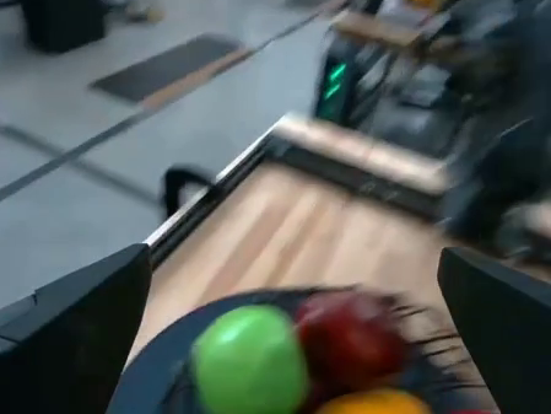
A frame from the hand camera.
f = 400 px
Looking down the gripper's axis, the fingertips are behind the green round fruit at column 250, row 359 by 11.5 centimetres.
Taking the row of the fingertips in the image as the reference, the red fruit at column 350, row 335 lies below it.
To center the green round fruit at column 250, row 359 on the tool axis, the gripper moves 2.2 centimetres to the left and 13.8 centimetres down.
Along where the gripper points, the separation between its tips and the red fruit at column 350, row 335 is 14.2 centimetres.
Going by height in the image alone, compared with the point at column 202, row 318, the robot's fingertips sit higher.
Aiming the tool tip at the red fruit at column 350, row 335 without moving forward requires 5.0 centimetres to the right and 14.0 centimetres down.
